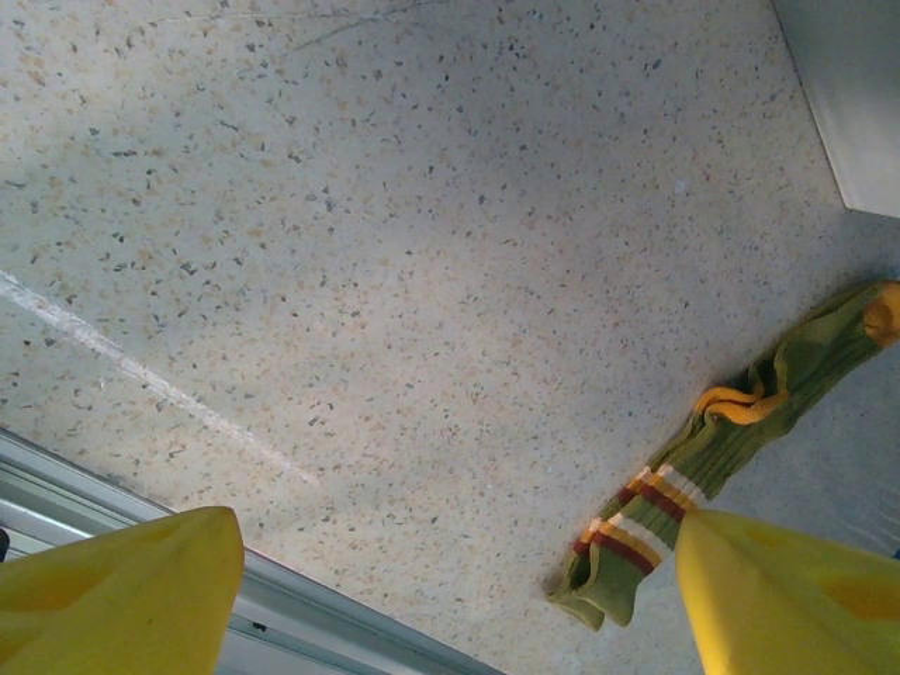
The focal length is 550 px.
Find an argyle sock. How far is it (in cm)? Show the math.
Position in the image: (633, 533)
Endpoints: (568, 610), (879, 283)
Apparent span = √((879 − 568)² + (610 − 283)²) = 451 px
Real span ≈ 31.0 cm
Distance from the camera = focal length × real span ÷ apparent span = 550 × 31.0 ÷ 451 = 37.8 cm
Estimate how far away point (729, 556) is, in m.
0.076
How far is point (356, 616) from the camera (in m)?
0.309
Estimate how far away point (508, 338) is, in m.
0.276
